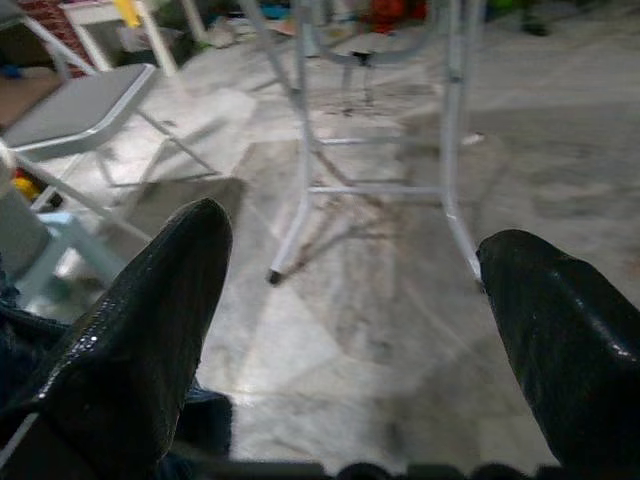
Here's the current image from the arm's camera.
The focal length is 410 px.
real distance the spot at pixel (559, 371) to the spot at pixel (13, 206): 943 mm.
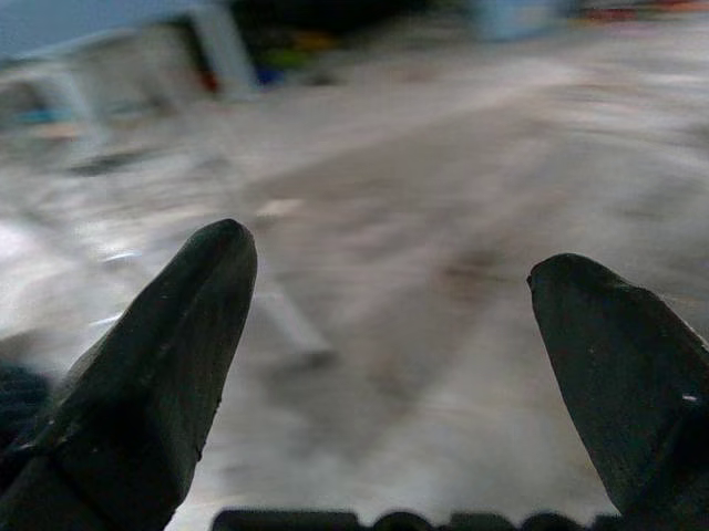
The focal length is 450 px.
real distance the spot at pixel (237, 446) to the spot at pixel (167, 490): 851 mm.
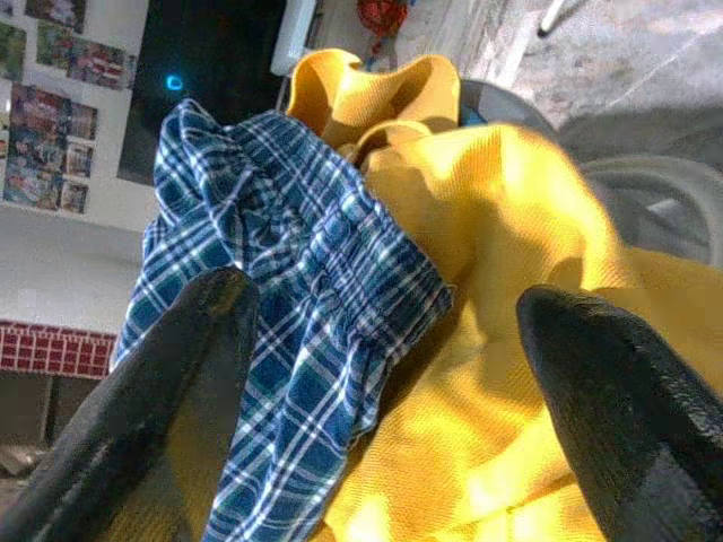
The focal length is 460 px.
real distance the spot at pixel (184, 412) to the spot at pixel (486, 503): 75 mm.
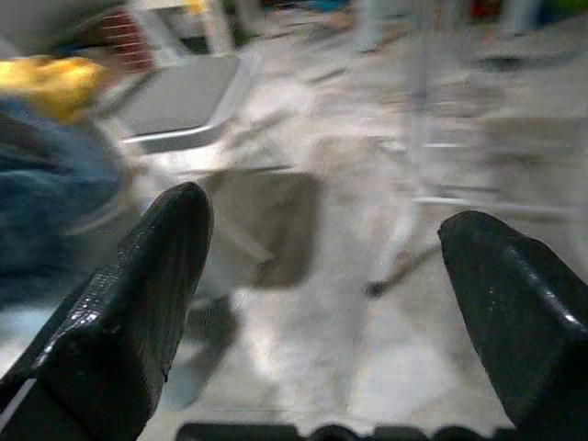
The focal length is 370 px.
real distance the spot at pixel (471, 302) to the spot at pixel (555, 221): 1055 mm.
